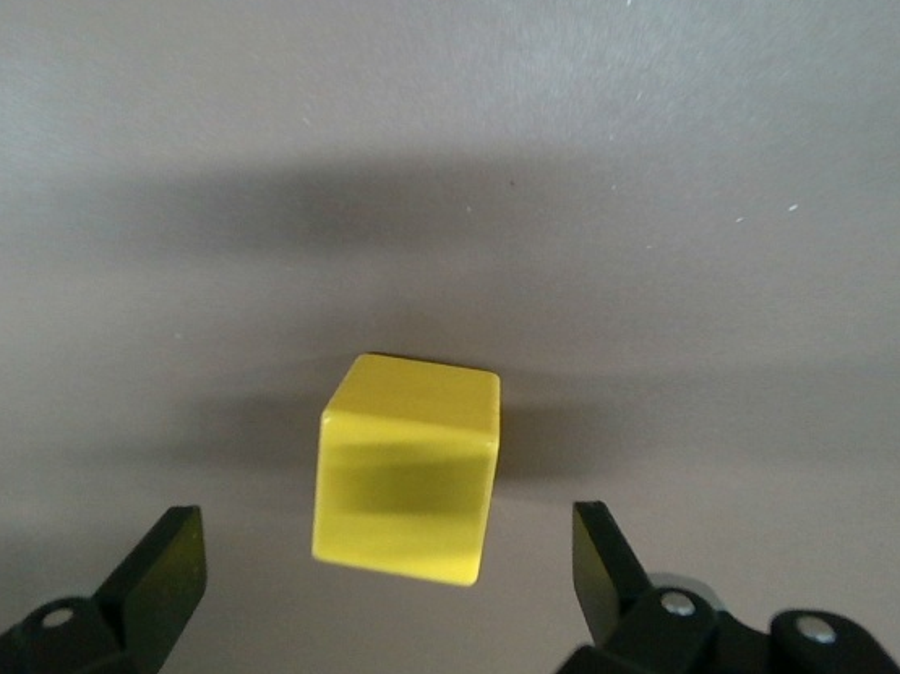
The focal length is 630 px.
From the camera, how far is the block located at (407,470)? around 17.8 cm
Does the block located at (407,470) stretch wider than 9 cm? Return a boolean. false
